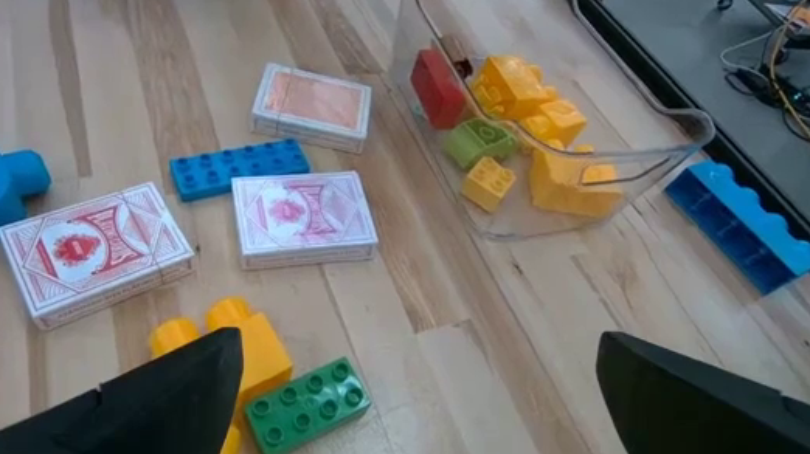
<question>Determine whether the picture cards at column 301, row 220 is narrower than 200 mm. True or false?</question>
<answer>true</answer>
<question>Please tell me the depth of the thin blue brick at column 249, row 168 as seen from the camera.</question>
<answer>369 mm</answer>
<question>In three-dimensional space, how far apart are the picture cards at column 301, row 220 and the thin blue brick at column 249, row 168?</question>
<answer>64 mm</answer>
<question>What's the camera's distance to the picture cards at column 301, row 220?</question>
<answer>344 mm</answer>
